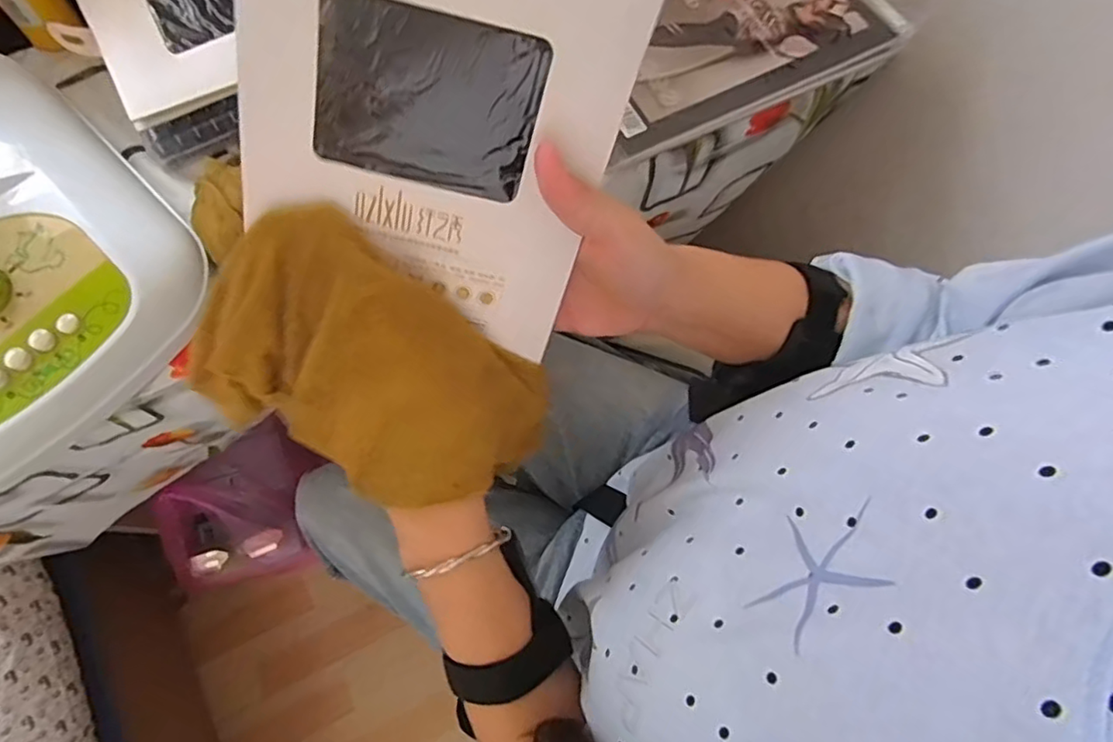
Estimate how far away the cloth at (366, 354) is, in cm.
30.1
